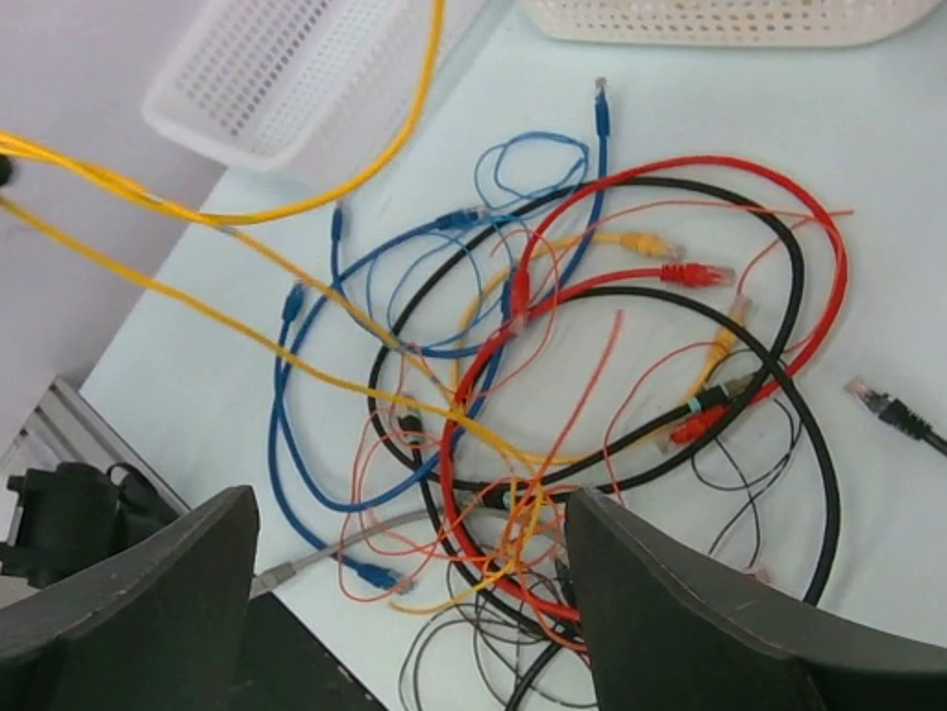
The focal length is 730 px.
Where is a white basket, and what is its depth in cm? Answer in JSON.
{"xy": [685, 6], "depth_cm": 47.6}
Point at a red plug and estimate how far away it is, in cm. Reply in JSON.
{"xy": [696, 274], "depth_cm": 45.2}
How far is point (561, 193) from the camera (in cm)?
53.6
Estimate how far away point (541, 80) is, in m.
0.594
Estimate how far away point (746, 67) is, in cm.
49.9
